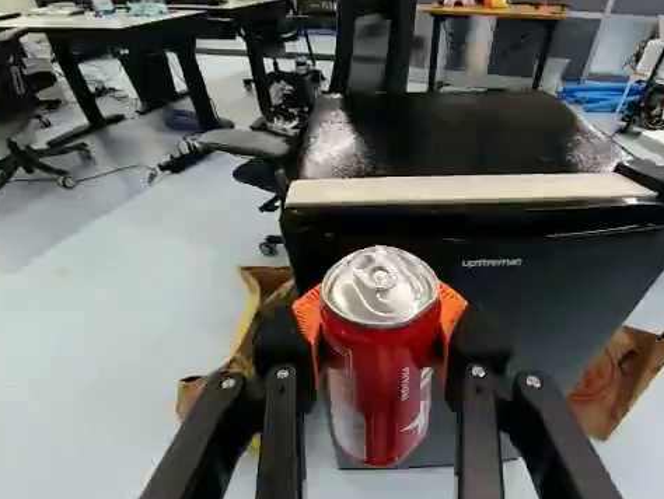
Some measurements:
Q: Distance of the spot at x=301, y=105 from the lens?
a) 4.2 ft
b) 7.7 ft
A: b) 7.7 ft
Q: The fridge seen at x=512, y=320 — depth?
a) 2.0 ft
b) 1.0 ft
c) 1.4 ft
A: c) 1.4 ft
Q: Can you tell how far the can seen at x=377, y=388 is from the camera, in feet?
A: 0.5 ft
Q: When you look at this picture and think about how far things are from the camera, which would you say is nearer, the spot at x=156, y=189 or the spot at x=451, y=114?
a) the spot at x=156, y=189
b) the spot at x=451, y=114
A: b) the spot at x=451, y=114
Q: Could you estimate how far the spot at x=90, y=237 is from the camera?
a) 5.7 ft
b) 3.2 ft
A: a) 5.7 ft
